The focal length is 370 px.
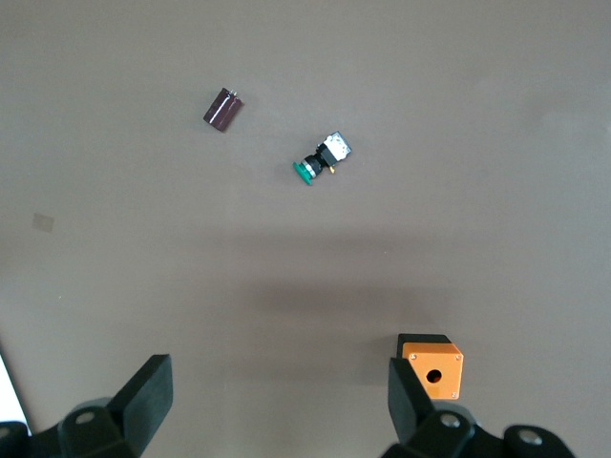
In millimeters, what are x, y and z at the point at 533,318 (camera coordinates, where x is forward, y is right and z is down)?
(571, 351, 137)

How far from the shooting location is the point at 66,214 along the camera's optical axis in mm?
541

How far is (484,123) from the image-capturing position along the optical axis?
0.523m

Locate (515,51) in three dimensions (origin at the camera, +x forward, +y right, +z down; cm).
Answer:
(50.7, 28.7, -24.9)

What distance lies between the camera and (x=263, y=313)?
0.568 meters

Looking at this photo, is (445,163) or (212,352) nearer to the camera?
(445,163)

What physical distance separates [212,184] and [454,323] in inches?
16.75

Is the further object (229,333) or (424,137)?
(229,333)

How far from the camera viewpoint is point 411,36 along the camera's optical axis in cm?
50.3

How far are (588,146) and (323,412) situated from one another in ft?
1.868

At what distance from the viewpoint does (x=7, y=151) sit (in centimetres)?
52.6

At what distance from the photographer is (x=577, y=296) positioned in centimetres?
56.6

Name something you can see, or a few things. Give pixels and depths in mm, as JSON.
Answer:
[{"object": "orange cube", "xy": [434, 367], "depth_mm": 523}, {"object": "dark purple cylinder", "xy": [223, 108], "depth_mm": 496}, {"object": "green-capped button", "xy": [319, 162], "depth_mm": 510}]

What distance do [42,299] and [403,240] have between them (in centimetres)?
55.8

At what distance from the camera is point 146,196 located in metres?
0.537

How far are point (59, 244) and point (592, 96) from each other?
0.803 m

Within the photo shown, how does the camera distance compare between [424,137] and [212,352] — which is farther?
[212,352]

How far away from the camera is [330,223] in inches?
21.48
